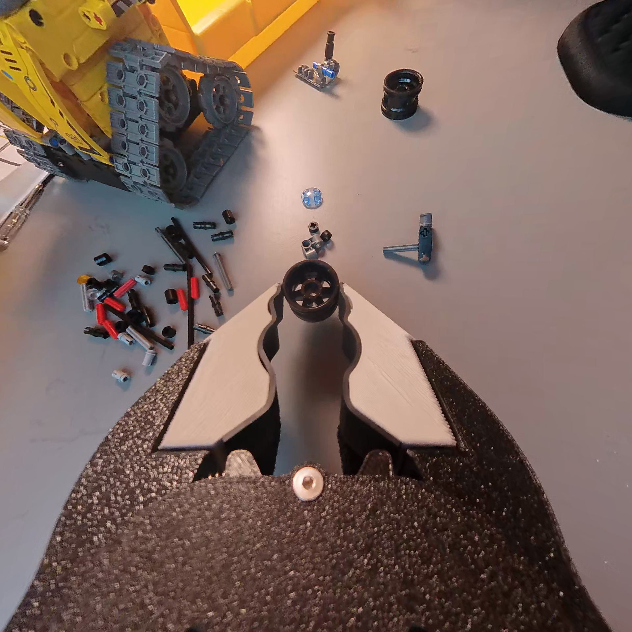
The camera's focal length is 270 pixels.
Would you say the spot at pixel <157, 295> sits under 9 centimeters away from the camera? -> no
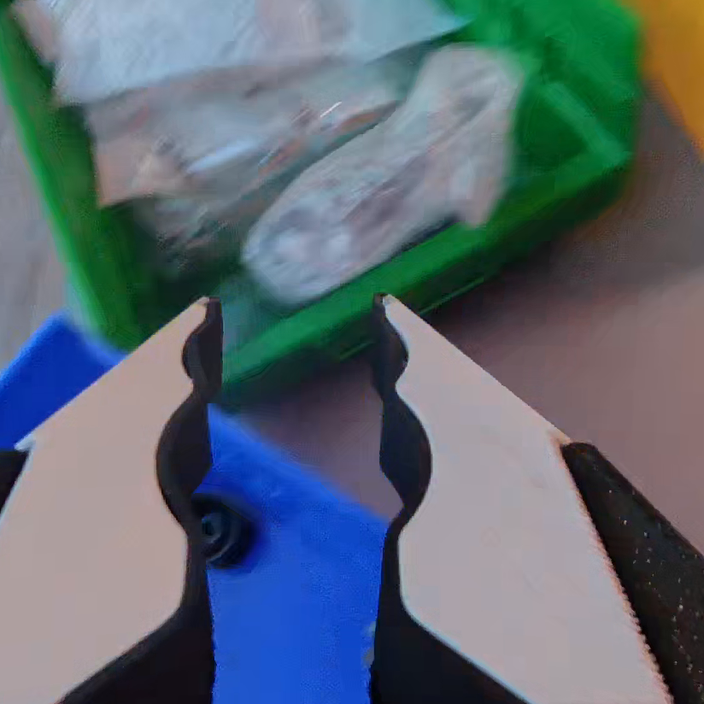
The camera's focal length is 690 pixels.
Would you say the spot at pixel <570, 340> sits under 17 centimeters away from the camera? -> no
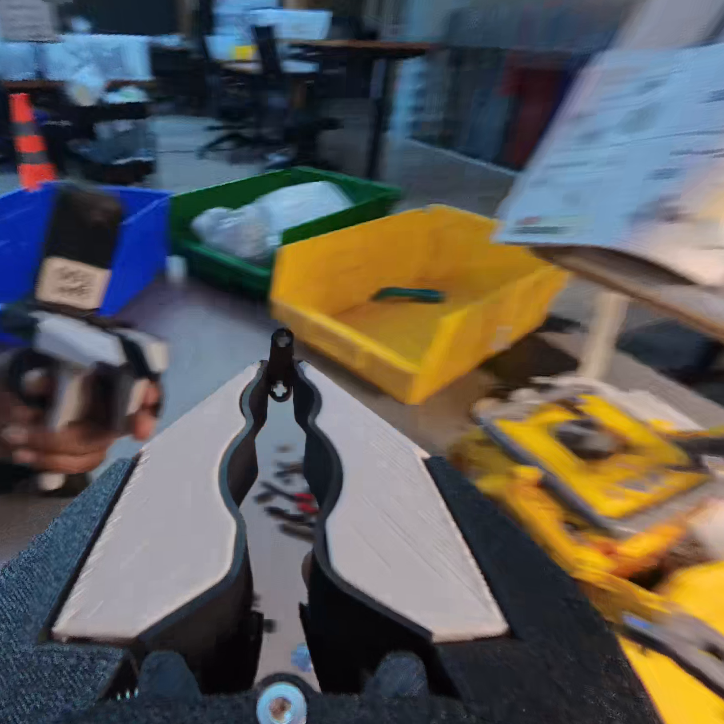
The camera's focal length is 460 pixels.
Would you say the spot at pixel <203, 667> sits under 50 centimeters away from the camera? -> yes
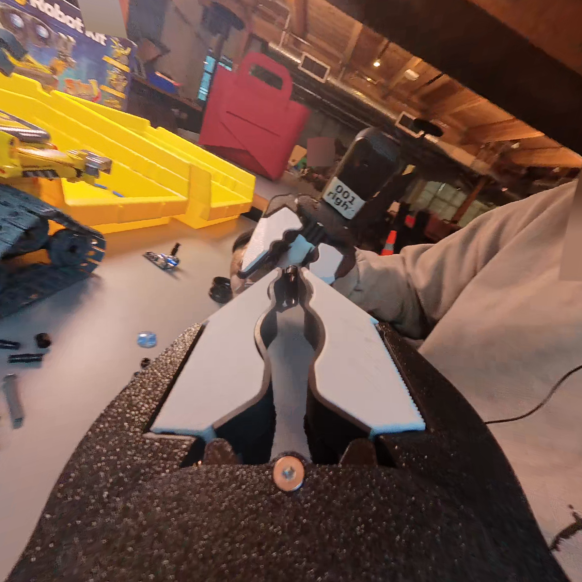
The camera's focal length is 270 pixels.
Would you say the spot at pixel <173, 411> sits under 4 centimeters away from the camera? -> no
